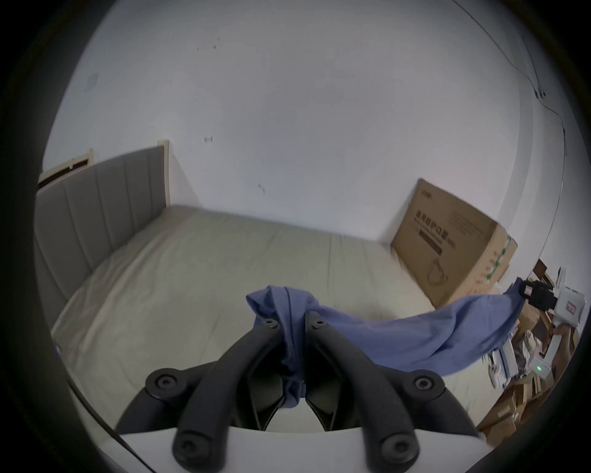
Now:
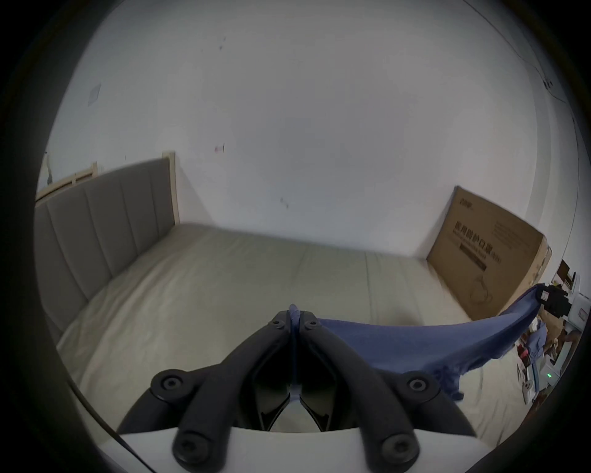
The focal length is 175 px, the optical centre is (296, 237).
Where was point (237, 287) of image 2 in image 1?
[220, 255]
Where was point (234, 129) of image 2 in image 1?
[222, 124]
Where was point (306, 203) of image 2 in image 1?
[281, 189]
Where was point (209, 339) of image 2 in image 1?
[197, 291]
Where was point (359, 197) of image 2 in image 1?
[326, 185]
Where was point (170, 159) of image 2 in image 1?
[165, 147]
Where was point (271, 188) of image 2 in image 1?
[251, 176]
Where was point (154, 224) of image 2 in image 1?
[149, 205]
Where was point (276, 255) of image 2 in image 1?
[253, 232]
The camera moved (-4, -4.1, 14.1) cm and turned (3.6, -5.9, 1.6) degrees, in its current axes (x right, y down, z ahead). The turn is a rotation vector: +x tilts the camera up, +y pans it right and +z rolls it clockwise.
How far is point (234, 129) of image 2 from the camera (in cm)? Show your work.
Match in image 1: (222, 124)
Lens distortion: too large to triangulate
Depth ≈ 64.7 cm
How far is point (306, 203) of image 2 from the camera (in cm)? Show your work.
Match in image 1: (281, 189)
Lens distortion: small
Without the rotation = (281, 189) rotated by (-3.6, 5.9, -1.6) degrees = (298, 201)
Disparity in x = 298 - 306 = -8 px, too small to triangulate
Depth ≈ 79.3 cm
